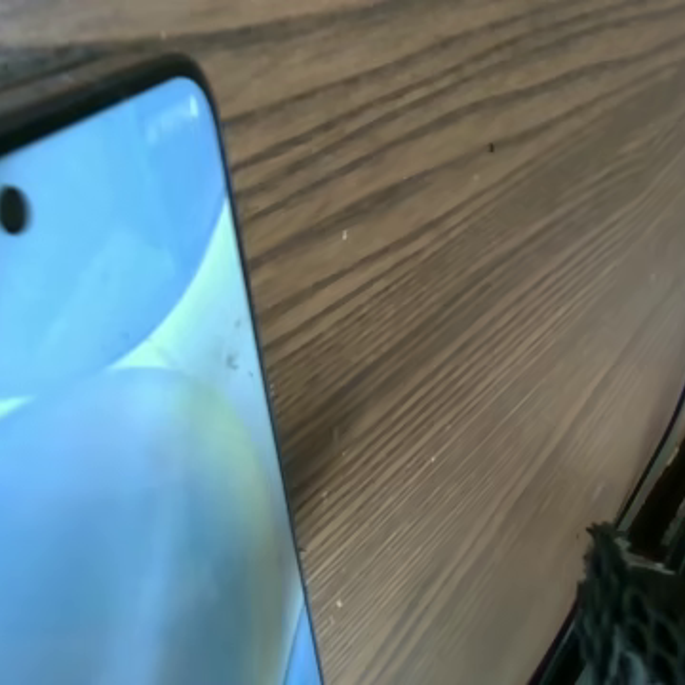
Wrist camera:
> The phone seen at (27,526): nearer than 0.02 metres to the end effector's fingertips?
No
